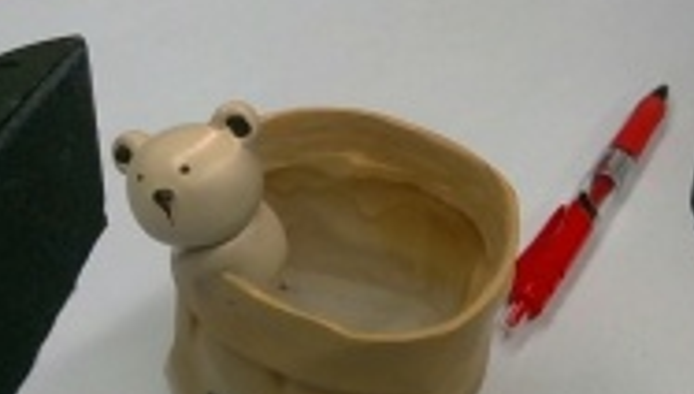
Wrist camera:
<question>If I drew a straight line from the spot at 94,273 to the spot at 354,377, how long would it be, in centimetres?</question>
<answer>roughly 13.3 cm</answer>
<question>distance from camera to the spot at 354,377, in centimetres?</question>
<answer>roughly 16.5 cm</answer>
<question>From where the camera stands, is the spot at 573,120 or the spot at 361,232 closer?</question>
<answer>the spot at 361,232</answer>
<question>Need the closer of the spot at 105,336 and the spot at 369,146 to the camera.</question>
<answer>the spot at 369,146</answer>
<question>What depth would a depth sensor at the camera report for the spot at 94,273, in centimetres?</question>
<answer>roughly 26.8 cm</answer>
